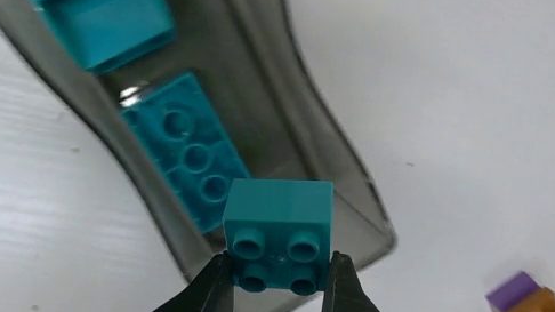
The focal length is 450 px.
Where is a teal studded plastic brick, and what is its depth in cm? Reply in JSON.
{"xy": [278, 220], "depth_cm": 12.8}
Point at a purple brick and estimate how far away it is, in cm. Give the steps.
Position in the image: (506, 296)
Edge pixels: (494, 306), (531, 278)
Size in pixels = sqrt((531 - 494)^2 + (306 - 278)^2) = 46 px
Actual size ≈ 3.1 cm
Depth = focal length * actual size / size in pixels = 450 * 3.1 / 46 = 30.3 cm
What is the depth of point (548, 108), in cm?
25.8
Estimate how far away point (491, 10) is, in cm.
22.4
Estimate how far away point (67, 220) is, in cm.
20.9
